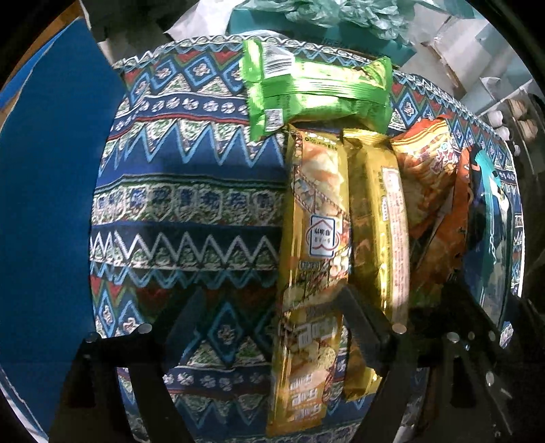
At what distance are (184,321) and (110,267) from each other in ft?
0.29

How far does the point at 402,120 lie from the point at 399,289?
0.17 metres

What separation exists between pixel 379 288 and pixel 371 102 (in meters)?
0.13

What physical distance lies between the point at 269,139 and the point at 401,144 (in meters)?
0.10

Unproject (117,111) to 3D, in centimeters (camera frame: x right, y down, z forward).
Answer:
(-15.1, -11.5, 13.8)

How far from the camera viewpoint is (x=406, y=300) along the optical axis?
11.8cm

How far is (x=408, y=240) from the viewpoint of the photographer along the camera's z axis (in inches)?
4.88

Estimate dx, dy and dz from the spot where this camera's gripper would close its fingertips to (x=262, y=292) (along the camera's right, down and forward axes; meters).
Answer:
(-0.006, 0.008, 0.006)

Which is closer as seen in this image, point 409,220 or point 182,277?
point 182,277

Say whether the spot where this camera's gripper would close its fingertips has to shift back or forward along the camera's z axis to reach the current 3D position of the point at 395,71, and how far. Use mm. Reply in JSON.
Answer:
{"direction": "forward", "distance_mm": 25}

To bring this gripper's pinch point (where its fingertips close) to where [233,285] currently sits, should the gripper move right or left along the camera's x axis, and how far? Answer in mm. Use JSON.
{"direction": "left", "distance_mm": 25}

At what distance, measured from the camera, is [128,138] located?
4.82 inches

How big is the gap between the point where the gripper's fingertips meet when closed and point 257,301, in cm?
1.7

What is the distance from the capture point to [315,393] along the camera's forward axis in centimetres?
10.2

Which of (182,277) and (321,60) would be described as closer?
(182,277)

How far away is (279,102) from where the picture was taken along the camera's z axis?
120 mm

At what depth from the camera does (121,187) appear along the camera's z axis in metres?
0.12

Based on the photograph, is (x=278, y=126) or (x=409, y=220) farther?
(x=409, y=220)

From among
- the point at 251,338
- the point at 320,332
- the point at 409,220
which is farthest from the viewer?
the point at 409,220

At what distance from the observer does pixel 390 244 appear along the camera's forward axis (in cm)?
12.1

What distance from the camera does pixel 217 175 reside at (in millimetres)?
136

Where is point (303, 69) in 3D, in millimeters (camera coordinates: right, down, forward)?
(21, -102, 104)

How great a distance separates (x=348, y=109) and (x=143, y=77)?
193mm

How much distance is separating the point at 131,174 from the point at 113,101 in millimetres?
98

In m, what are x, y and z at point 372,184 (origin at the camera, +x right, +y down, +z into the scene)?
(0.068, -0.030, 0.128)

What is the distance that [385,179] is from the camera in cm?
12.8

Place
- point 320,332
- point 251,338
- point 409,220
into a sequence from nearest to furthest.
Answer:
point 320,332, point 251,338, point 409,220
